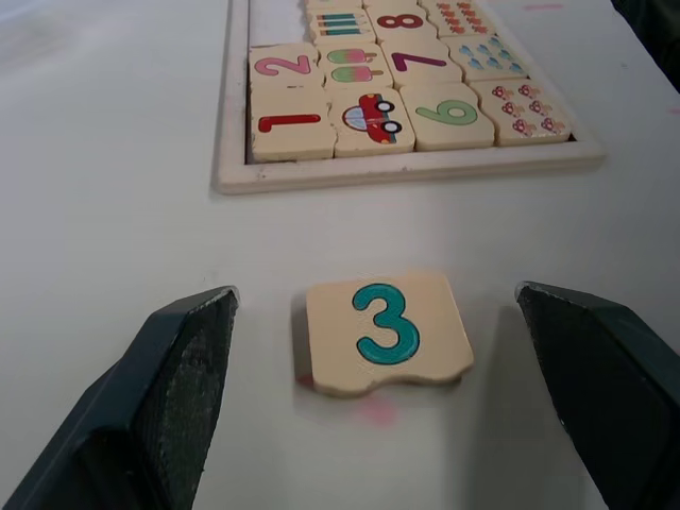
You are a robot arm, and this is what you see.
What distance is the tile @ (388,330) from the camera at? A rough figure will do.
It's about 4in away.
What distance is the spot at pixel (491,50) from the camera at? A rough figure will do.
It's about 7in away.
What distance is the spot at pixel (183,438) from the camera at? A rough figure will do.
It's about 3in away.
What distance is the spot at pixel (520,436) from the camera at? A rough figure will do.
It's about 3in away.
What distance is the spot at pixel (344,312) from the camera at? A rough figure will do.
It's about 4in away.
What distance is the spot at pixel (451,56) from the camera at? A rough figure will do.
It's about 7in away.
